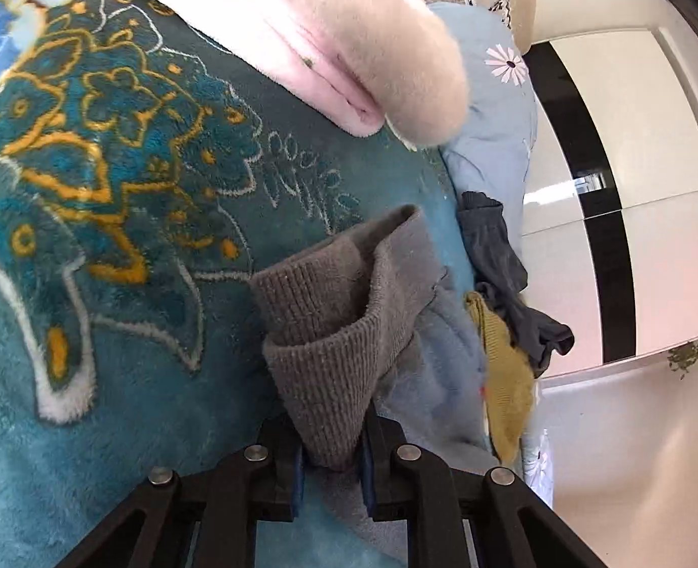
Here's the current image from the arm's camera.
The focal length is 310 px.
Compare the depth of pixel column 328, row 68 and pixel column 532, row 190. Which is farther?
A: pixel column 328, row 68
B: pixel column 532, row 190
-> B
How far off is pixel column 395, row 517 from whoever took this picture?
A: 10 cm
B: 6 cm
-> B
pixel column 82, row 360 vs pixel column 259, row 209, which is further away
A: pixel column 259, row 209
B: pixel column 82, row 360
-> A
